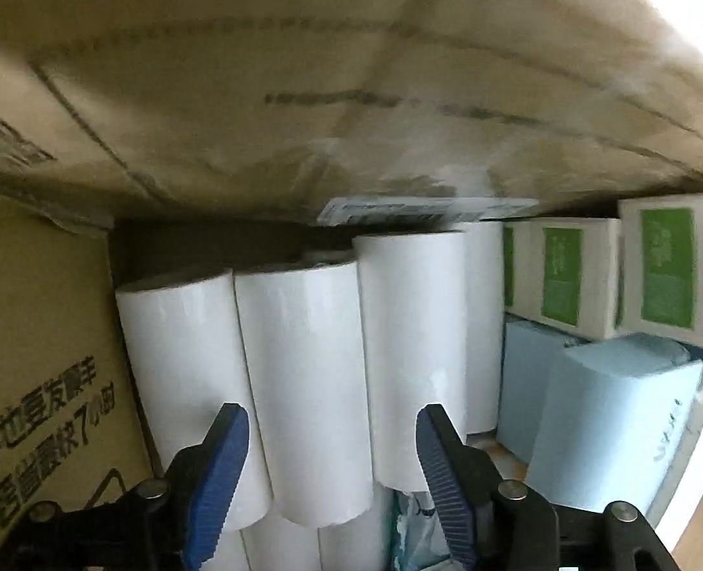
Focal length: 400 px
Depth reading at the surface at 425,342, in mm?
165 millimeters
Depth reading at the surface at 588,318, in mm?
164 millimeters
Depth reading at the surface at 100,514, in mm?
60 millimeters
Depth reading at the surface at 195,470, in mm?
76 millimeters
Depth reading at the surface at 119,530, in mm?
56 millimeters
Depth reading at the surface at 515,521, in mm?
61 millimeters
